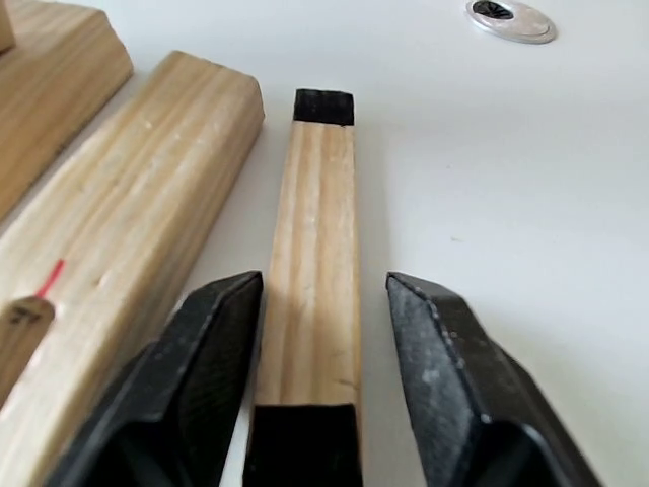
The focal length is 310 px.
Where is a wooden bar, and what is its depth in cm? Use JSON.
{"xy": [305, 425], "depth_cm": 6.8}
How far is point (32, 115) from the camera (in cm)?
9.6
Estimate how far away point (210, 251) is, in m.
0.100
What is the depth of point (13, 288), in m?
0.066
